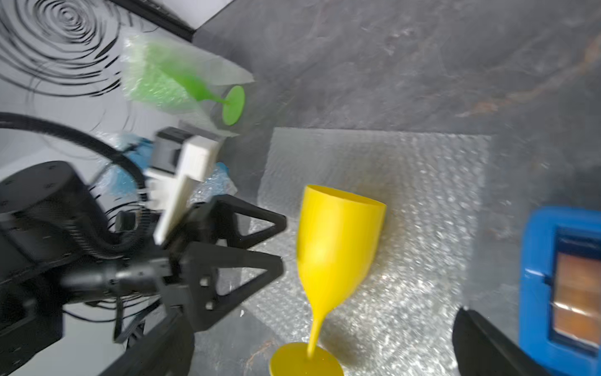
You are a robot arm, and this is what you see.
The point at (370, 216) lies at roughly 25.2 cm from the camera.
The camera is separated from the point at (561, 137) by 19.3 cm.
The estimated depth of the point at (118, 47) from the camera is 70.8 cm.
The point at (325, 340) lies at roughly 32.9 cm from the camera.
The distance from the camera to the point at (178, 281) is 23.6 cm.
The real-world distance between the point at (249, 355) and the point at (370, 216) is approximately 29.1 cm.
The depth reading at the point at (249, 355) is 42.2 cm.
